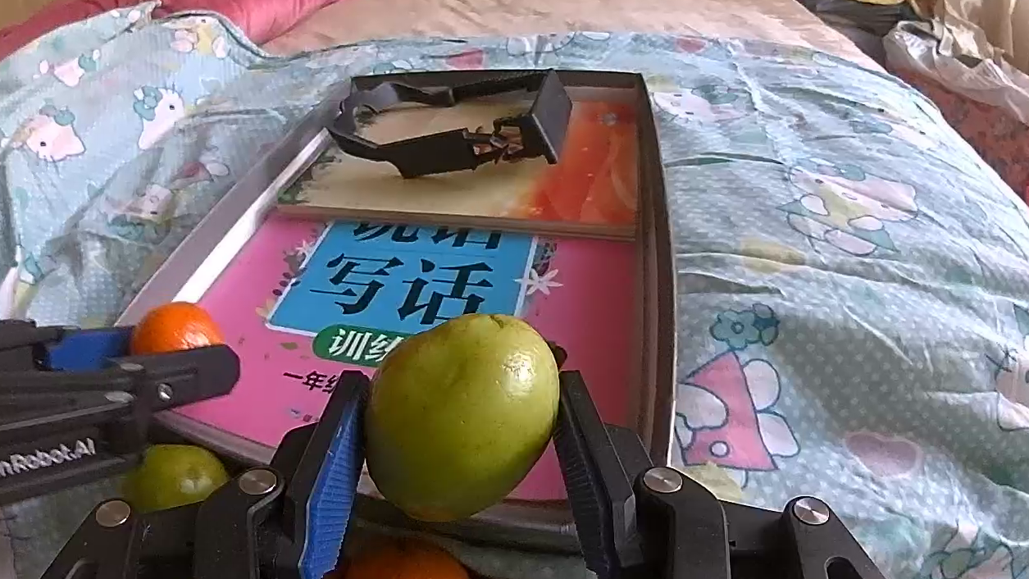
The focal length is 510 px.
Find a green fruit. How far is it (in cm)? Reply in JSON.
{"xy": [463, 397], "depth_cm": 9.7}
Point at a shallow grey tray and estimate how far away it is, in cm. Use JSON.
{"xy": [522, 523], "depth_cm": 11.4}
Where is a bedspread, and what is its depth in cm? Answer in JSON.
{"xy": [891, 345], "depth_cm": 15.3}
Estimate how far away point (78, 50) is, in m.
0.441
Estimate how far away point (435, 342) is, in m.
0.108
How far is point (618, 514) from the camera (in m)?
0.072
